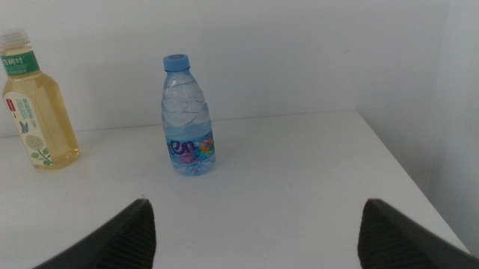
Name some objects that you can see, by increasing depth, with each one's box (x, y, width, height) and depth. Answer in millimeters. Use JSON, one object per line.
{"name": "clear plastic water bottle", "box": [162, 55, 54, 121], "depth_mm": 446}
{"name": "yellow tea bottle", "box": [0, 29, 79, 140], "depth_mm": 480}

